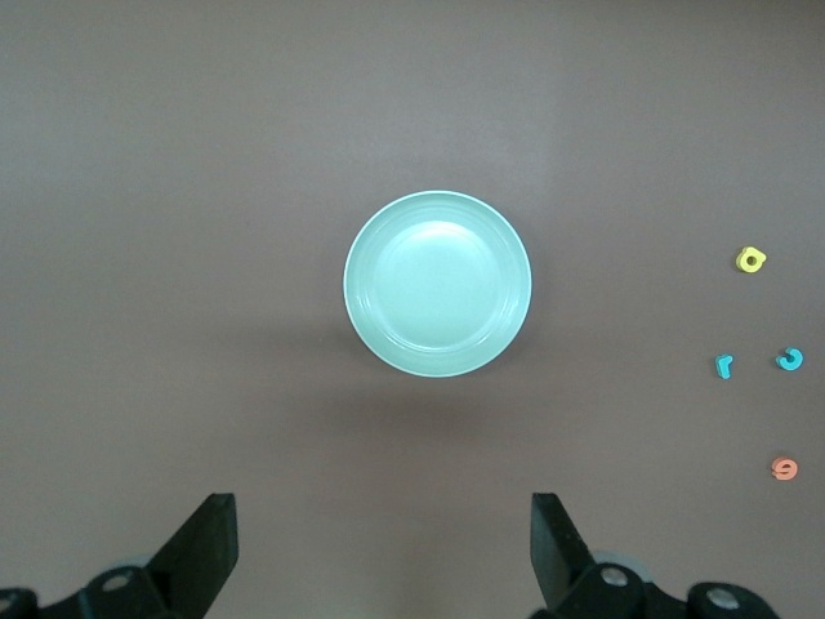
1. Tell the distance of the fingers tips to the green plate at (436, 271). (in centimetres) Roughly is fine.
approx. 40 cm
